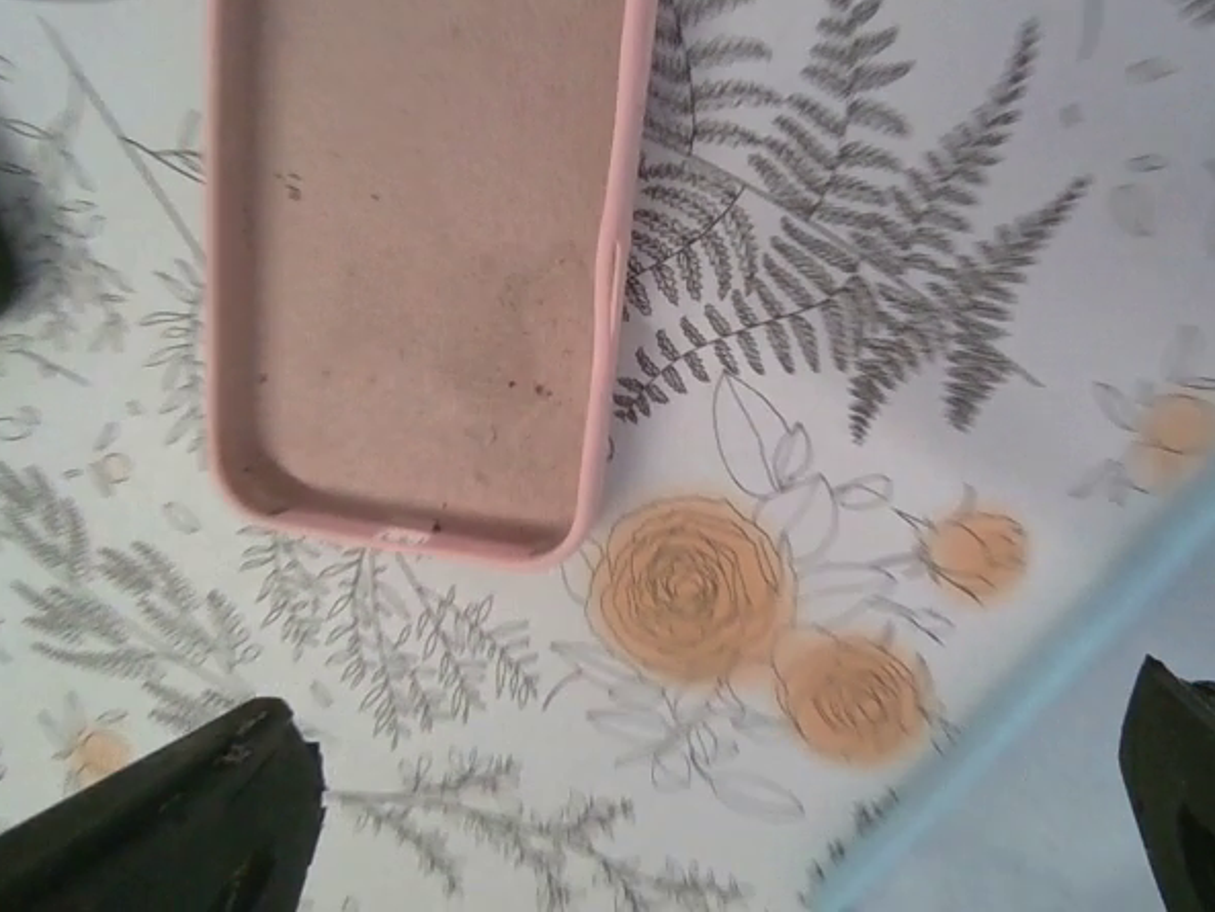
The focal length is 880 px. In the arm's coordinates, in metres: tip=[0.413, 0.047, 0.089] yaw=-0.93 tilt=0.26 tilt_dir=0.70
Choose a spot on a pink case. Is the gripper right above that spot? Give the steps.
Pink case: at (429, 87)
Going straight down, the gripper lands at: (748, 528)
Gap right in the image ≈ -0.056 m
Gap up in the image ≈ 0.083 m
Image right, in the arm's axes = (cos(yaw), sin(yaw)) = (cos(-0.93), sin(-0.93)) = (0.598, -0.802)
Image up, in the arm's axes = (-sin(yaw), cos(yaw)) = (0.802, 0.598)
Move = gap right · image right + gap up · image up = -0.056 · (0.598, -0.802) + 0.083 · (0.802, 0.598) = (0.033, 0.095) m
Goal = tip + move = (0.413, 0.047) + (0.033, 0.095) = (0.446, 0.142) m
Length of the move = √(0.033² + 0.095²) = 0.101 m
Lined up (within 0.02 m)? 0.101 ≥ 0.02, so no
